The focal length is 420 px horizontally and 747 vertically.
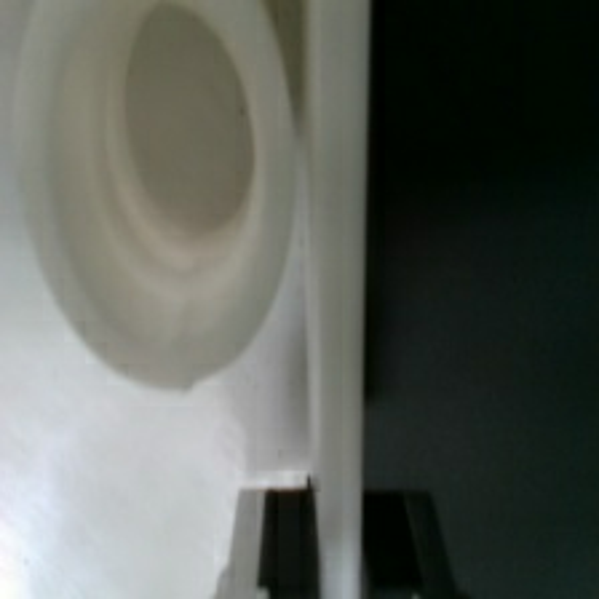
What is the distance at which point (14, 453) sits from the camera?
3.51 inches

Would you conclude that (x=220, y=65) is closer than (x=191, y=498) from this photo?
Yes

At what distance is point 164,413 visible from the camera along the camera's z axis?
0.091 metres

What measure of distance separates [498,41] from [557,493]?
0.221ft

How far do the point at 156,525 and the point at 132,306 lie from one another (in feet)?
0.110

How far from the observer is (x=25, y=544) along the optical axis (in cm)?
8.4

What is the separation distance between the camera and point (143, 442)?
9.3 cm

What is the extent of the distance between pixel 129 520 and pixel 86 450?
0.013 metres

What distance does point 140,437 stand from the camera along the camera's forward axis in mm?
93

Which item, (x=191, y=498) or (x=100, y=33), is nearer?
(x=100, y=33)

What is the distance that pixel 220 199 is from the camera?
0.082 meters

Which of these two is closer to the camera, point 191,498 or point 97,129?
point 97,129

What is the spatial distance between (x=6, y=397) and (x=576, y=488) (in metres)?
0.134

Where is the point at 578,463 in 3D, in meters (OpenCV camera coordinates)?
(0.069, 0.024, 0.106)

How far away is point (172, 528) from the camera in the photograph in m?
0.099

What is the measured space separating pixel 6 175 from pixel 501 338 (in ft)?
0.336

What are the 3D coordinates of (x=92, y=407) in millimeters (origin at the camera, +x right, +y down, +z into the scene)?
(-45, 13, 90)

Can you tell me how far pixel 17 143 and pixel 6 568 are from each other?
4.8cm

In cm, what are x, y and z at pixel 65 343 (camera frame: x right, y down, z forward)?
(-4.9, 0.6, 8.6)

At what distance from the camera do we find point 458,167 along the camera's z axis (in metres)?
0.086

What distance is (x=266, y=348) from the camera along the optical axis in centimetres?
8.8
